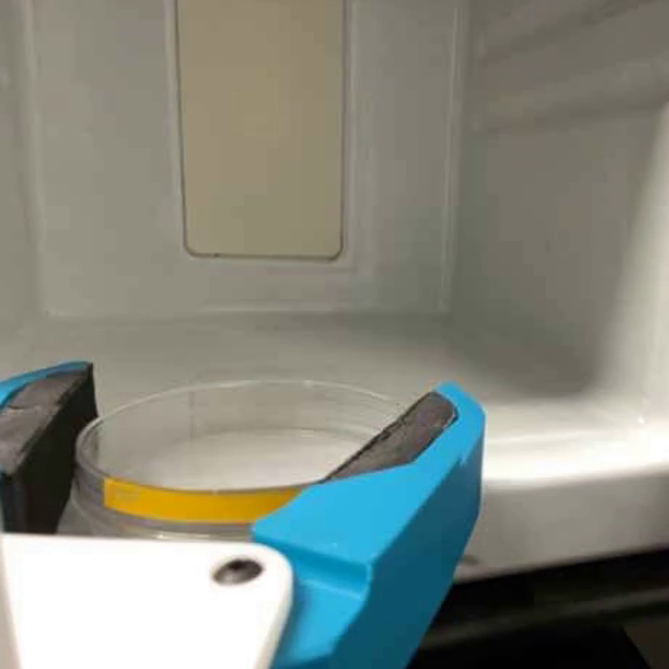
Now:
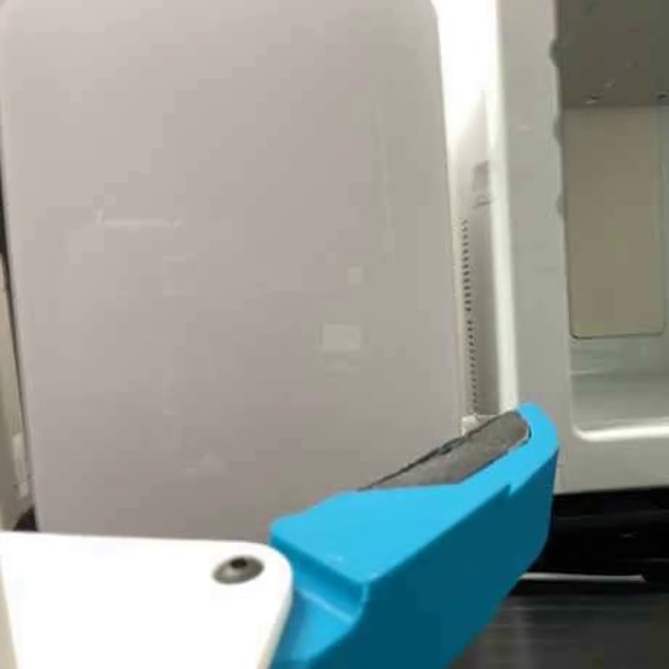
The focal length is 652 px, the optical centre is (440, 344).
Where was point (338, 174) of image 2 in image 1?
out of view
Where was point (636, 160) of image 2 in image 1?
out of view
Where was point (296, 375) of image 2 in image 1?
out of view
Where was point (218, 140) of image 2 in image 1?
out of view
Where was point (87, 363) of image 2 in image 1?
out of view
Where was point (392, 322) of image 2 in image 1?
out of view
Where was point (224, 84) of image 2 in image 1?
out of view
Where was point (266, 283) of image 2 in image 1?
out of view
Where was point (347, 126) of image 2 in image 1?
out of view
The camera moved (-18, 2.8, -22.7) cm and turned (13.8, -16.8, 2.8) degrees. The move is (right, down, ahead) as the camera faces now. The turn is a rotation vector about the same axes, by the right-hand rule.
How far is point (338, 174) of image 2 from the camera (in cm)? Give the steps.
Match in image 1: out of view, so can't triangulate
Depth by eye ≈ 38.6 cm
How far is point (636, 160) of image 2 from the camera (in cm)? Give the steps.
Match in image 1: out of view, so can't triangulate
Depth by eye ≈ 65.2 cm
